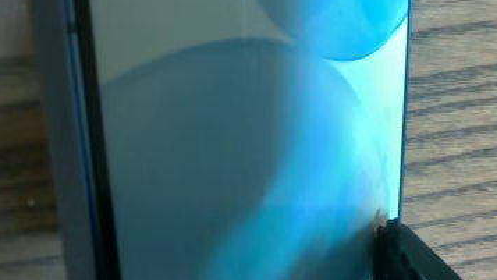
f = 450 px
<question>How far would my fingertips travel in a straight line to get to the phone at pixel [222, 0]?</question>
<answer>About 2.3 inches</answer>
